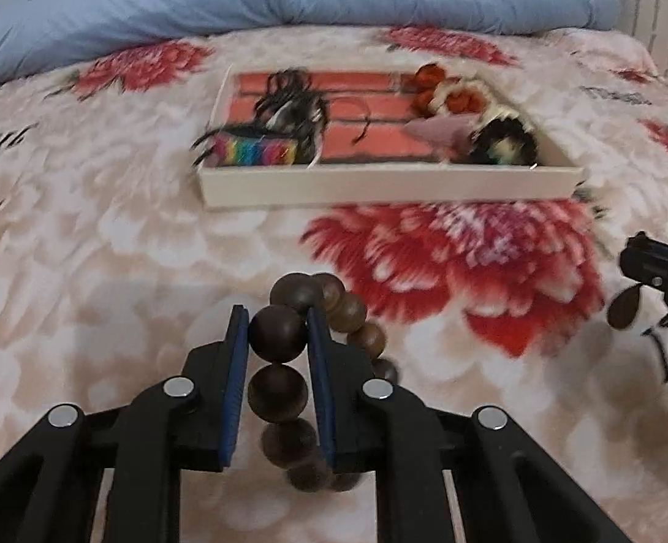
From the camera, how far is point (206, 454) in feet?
0.210

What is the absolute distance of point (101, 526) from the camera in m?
0.109

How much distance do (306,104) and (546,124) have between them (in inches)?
12.91

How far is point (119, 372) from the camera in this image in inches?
6.85

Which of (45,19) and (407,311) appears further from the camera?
(45,19)

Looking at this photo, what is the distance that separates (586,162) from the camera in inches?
14.05

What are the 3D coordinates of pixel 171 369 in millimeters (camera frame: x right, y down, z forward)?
(-83, 54, 182)

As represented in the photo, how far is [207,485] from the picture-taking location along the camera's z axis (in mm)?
145

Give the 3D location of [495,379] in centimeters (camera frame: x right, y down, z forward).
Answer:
(9.1, 6.1, 19.3)

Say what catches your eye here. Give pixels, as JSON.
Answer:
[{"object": "brown wooden bead bracelet", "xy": [277, 388]}]

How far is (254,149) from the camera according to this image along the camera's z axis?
0.808 ft

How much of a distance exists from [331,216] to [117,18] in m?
0.653

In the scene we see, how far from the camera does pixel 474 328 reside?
21.5 cm

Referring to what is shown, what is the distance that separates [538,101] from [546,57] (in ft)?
1.264

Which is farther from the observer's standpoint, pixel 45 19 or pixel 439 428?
pixel 45 19

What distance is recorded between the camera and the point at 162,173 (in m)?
0.289

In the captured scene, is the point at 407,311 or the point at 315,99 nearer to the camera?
the point at 407,311

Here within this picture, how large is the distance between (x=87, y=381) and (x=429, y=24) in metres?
0.883
